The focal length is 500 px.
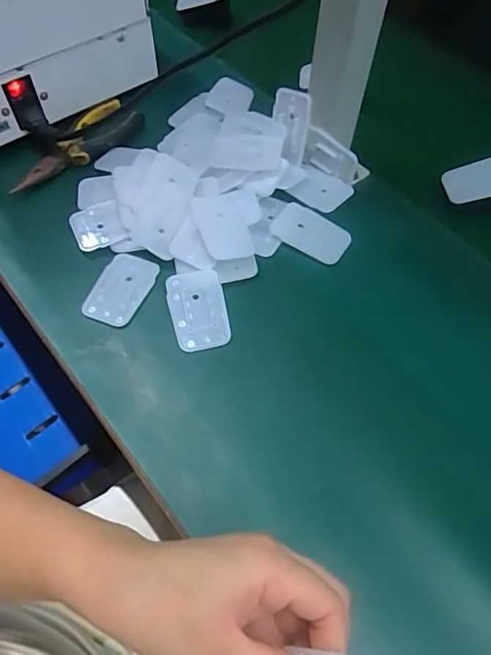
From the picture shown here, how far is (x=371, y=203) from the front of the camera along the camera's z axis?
477 millimetres

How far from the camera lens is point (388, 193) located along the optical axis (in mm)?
488

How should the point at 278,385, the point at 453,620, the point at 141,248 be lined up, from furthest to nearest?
the point at 141,248 > the point at 278,385 > the point at 453,620

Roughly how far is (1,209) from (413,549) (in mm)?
453

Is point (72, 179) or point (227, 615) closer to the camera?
point (227, 615)

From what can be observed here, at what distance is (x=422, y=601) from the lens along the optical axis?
1.002ft

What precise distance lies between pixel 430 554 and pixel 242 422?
0.152 m

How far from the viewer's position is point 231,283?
0.424 meters

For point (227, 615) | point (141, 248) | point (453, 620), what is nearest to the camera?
point (227, 615)

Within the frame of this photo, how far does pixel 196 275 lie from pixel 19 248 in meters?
0.168

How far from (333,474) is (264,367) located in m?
0.095

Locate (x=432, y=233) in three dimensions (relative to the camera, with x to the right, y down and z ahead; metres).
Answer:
(0.176, -0.089, 0.467)

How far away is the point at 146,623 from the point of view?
20.7cm

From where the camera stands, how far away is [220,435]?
364 mm

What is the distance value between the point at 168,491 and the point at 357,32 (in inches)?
14.80

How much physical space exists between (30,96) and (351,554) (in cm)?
48.3

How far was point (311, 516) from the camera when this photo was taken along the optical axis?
0.337m

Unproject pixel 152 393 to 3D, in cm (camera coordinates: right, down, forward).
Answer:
(-7.1, 5.0, 37.5)

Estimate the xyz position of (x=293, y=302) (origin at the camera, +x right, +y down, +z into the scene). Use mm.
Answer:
(40, -21, 418)

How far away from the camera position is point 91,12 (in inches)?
18.00

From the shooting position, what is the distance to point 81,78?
19.48 inches

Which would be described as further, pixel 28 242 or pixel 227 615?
pixel 28 242

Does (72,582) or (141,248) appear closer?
(72,582)
